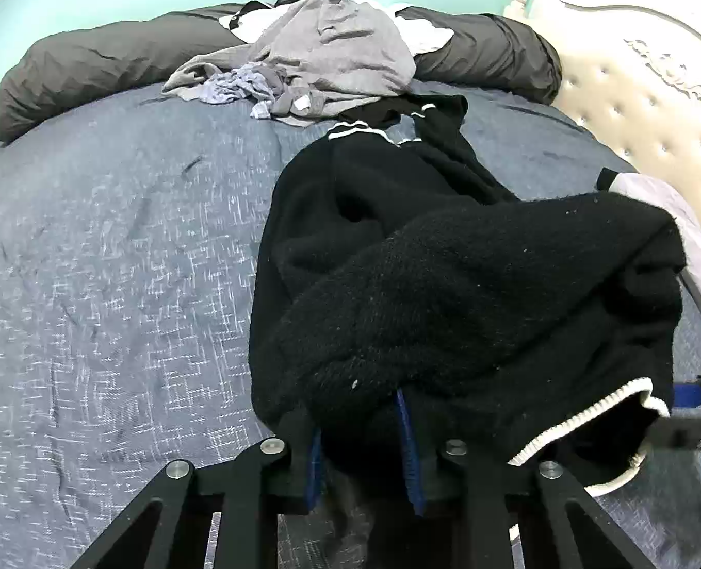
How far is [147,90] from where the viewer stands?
0.50 m

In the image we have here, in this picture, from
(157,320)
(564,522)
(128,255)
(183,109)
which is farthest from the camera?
(183,109)

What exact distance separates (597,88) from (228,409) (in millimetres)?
1180

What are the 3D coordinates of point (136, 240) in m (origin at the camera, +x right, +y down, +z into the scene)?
(-0.192, -0.041, 0.237)

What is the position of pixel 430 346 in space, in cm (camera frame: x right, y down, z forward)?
(2.8, 2.2, 10.8)

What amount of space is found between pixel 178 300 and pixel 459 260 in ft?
0.63

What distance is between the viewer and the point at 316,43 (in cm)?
52.3

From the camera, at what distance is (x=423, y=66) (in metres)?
0.71

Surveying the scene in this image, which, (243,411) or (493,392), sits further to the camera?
(243,411)

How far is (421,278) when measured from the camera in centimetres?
10.8

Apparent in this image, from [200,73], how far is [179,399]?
0.65 m

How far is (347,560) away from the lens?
0.407ft

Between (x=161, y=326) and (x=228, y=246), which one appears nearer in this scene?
(x=161, y=326)

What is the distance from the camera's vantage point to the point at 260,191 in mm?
304

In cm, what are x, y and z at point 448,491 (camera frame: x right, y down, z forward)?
(2.3, 4.8, 6.0)

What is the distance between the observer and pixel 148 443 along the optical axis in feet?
0.47

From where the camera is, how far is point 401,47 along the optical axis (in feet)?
1.91

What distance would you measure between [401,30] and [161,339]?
92.2 cm

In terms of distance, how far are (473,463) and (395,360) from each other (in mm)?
47

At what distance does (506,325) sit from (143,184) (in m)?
0.37

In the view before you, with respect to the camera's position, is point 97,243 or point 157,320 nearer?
point 157,320

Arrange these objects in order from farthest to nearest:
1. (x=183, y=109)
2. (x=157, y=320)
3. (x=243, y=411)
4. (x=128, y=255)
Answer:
1. (x=183, y=109)
2. (x=128, y=255)
3. (x=157, y=320)
4. (x=243, y=411)

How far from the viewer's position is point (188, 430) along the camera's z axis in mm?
155
